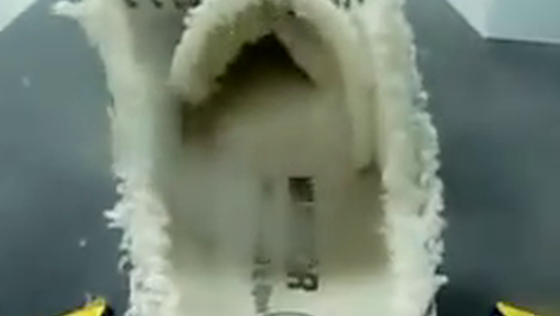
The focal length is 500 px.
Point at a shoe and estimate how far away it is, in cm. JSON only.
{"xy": [276, 215], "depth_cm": 14.7}
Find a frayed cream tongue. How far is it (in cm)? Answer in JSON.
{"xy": [276, 3], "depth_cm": 13.6}
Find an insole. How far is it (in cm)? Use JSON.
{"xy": [283, 264], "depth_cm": 13.5}
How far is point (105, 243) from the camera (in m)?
0.17
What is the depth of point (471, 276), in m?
0.16
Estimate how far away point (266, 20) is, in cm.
14.5
